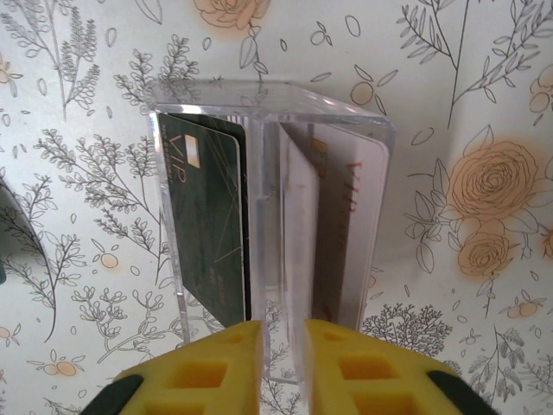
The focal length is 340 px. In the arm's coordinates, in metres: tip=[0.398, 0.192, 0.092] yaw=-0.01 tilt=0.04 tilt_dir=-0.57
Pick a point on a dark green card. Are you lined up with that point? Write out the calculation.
Dark green card: at (202, 156)
Spot straight below the gripper: (274, 209)
Offset right in the image: about -0.024 m
Offset up in the image: about 0.040 m
Image right, in the arm's axes = (cos(yaw), sin(yaw)) = (cos(-0.01), sin(-0.01)) = (1.000, -0.010)
Image up, in the arm's axes = (-sin(yaw), cos(yaw)) = (0.010, 1.000)
Move = offset right * image right + offset up * image up = -0.024 * (1.000, -0.010) + 0.040 * (0.010, 1.000) = (-0.024, 0.040) m
Goal = tip + move = (0.398, 0.192) + (-0.024, 0.040) = (0.374, 0.232) m
Length of the move = sqrt((-0.024)^2 + 0.040^2) = 0.047 m
Lined up (within 0.02 m)? 0.047 >= 0.02, so no
